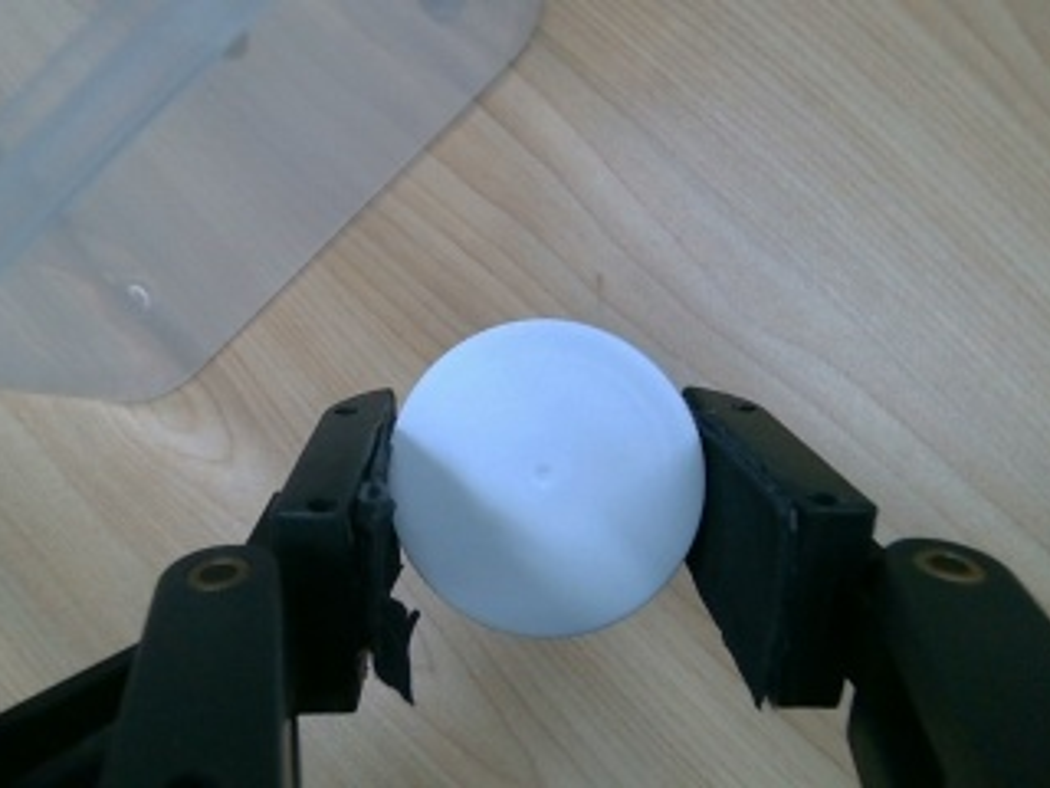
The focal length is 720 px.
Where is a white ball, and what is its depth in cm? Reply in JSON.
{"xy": [549, 477], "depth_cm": 7.9}
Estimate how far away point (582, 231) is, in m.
0.19
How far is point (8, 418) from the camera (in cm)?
19.6
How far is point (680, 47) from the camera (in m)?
0.20
